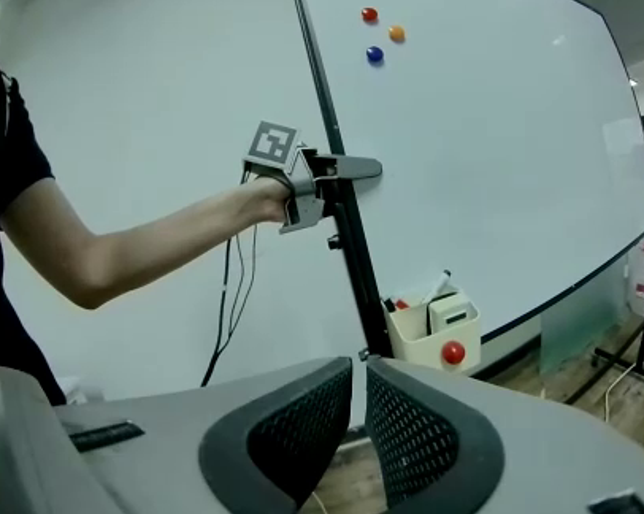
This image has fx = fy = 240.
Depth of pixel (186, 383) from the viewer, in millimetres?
971 mm
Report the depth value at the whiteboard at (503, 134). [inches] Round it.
13 in
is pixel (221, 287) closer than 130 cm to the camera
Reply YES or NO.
YES
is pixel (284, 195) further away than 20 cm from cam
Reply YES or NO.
YES
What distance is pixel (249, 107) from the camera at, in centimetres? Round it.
86 cm
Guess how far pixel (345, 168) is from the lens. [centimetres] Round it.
32 cm
